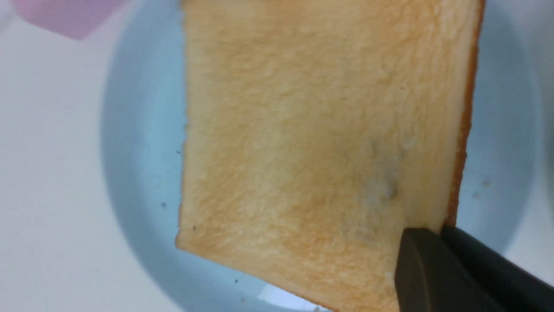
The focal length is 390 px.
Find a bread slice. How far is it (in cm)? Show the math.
Location: (320, 143)
Edges: (184, 150), (464, 157)
Span in the image = √((464 - 184)² + (157 - 150)²) = 280 px
Real span ≈ 10.3 cm
Distance from the camera = focal length · real span / span in the image = 390 · 10.3 / 280 = 14.3 cm
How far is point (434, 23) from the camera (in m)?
0.125
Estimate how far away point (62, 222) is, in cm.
21.5
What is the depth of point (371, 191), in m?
0.138
